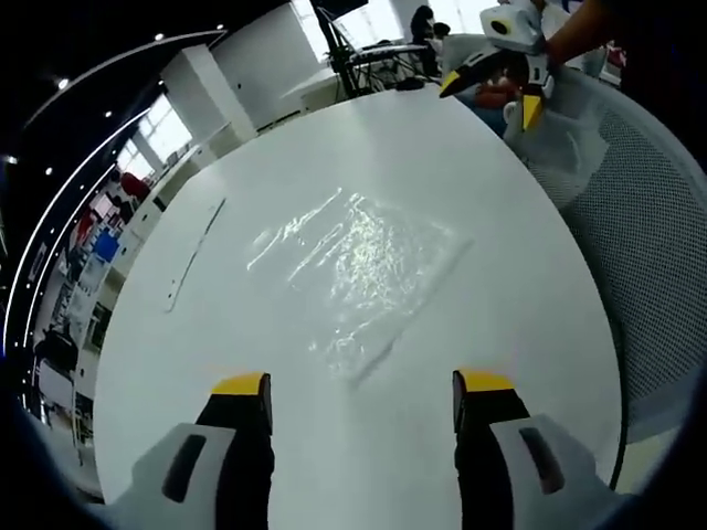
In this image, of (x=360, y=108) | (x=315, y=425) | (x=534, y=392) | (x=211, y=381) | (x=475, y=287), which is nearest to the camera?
(x=534, y=392)

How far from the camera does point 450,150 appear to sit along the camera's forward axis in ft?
1.002

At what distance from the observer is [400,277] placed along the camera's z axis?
212 mm

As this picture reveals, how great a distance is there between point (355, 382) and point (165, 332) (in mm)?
356

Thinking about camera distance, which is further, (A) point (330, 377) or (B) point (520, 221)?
(B) point (520, 221)

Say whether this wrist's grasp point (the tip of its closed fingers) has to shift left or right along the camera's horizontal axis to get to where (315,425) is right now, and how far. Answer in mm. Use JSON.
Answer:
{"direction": "left", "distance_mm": 33}

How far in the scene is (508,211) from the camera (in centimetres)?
21.1

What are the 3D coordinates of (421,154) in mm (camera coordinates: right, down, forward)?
(95, -170, 320)

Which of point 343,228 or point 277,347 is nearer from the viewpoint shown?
point 277,347

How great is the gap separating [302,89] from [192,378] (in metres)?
2.395

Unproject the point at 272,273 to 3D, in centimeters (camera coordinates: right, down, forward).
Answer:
(-10.6, 1.0, 27.1)

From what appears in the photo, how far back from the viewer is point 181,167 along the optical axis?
7.162 ft

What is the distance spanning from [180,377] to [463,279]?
368 millimetres

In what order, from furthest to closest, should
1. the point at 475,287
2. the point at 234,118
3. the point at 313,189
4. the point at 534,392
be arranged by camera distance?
1. the point at 234,118
2. the point at 313,189
3. the point at 475,287
4. the point at 534,392

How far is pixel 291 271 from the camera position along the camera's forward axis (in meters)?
0.263

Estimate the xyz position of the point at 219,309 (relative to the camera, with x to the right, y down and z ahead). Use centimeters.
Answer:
(-18.8, 6.0, 26.9)

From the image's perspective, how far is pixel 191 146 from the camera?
3.502 meters

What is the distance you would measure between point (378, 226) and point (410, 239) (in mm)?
42

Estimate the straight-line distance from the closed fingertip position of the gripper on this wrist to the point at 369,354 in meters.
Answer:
0.060

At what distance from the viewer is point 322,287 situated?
0.770 feet

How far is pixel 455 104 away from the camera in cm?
41.8

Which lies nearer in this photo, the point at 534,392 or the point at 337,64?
the point at 534,392

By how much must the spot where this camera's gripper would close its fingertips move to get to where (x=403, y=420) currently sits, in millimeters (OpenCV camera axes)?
(35, 62, 16)

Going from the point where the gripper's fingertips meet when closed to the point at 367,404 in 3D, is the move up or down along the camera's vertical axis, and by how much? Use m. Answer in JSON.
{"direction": "down", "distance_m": 0.056}

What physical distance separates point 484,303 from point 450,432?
0.346 ft

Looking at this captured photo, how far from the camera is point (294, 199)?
0.356 metres

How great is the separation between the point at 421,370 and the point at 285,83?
16.640 feet
